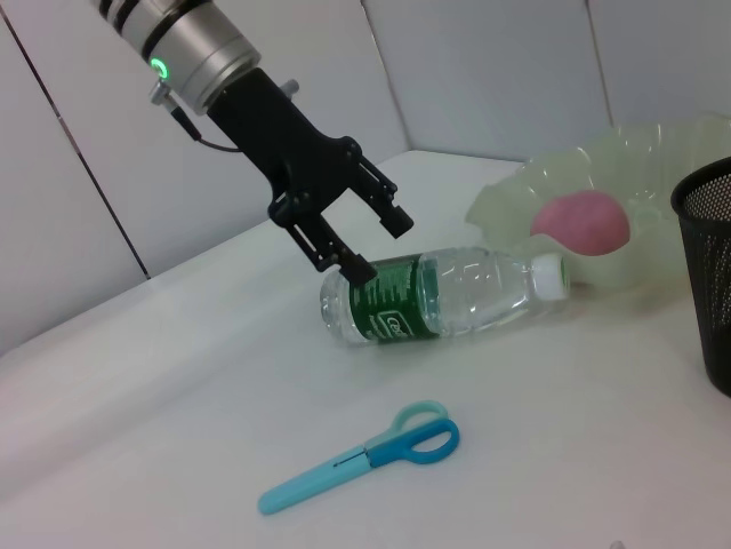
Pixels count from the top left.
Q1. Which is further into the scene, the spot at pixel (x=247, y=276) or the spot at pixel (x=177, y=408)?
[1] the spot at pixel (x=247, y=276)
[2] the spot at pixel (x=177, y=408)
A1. 1

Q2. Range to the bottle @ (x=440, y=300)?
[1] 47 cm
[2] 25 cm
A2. 1

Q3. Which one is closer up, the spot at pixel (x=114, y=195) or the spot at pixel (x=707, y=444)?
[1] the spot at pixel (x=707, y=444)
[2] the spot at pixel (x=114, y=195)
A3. 1

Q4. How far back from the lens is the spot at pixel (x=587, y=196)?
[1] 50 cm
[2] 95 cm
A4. 1

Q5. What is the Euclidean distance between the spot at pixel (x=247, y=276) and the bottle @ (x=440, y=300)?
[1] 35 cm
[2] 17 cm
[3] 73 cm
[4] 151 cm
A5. 1

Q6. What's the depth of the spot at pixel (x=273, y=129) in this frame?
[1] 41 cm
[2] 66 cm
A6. 1

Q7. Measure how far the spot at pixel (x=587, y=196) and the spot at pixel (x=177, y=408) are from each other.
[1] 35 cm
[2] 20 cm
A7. 1

